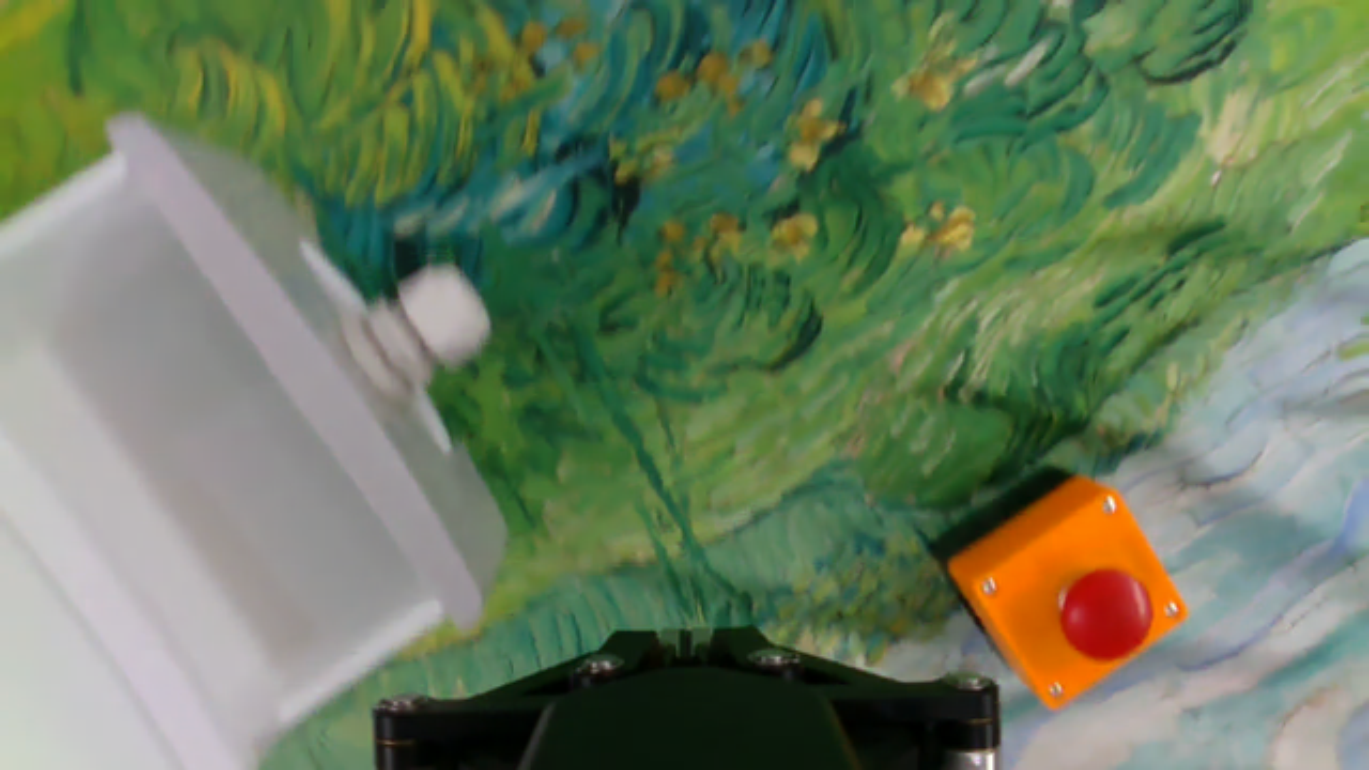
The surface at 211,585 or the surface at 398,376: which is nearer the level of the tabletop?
The surface at 211,585.
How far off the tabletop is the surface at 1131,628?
85 mm.
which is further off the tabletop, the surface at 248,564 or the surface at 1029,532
The surface at 248,564.
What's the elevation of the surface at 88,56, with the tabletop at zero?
0 mm.
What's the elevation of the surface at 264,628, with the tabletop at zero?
108 mm.
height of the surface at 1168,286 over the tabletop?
0 mm.
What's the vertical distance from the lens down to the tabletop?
461 mm.
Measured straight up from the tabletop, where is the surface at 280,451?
106 mm.
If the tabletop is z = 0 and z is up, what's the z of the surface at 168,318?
107 mm.
